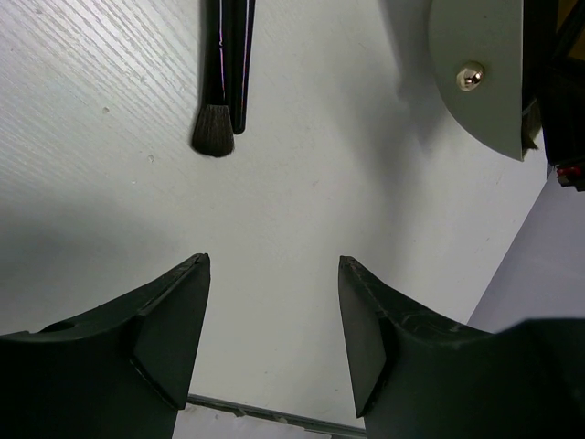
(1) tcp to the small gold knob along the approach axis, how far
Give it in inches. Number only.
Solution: 7.9
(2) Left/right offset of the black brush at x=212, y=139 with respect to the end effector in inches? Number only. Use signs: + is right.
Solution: -1.6
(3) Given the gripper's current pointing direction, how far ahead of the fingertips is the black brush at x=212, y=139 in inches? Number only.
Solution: 3.8
